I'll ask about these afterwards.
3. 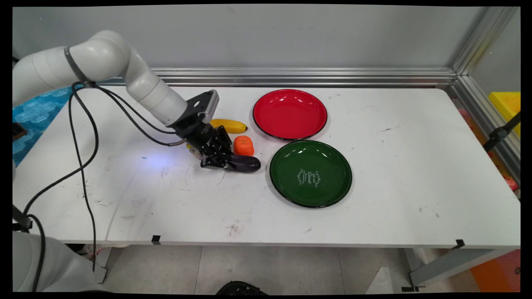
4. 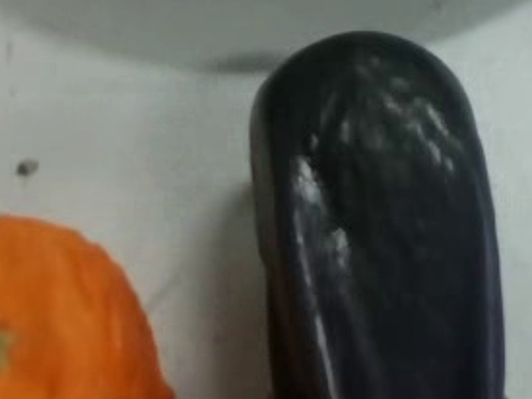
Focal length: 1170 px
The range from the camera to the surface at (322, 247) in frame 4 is 0.168 m.
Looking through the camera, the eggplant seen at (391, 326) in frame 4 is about 0.164 m away.
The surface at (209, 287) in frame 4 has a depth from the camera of 0.237 m.
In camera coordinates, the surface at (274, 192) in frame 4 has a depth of 0.173 m.
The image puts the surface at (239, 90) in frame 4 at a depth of 0.255 m.
